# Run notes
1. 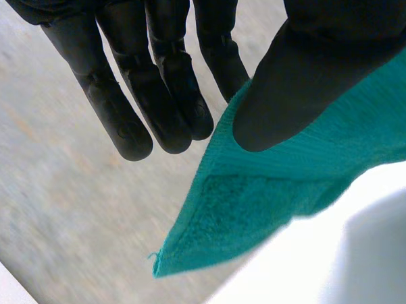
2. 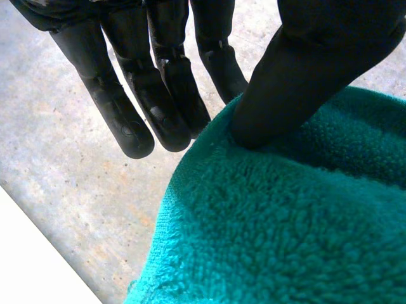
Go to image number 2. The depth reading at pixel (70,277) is 649 mm.
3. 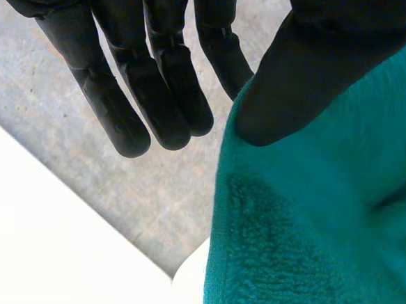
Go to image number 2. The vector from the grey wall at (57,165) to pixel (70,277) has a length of 317 mm.
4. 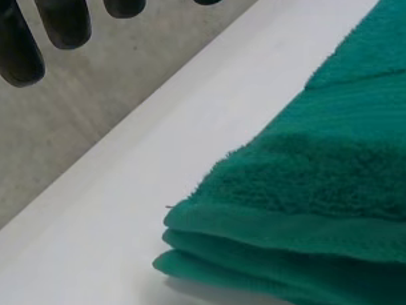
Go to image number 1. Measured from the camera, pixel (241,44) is 684 mm away.
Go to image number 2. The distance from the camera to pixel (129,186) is 698 mm.
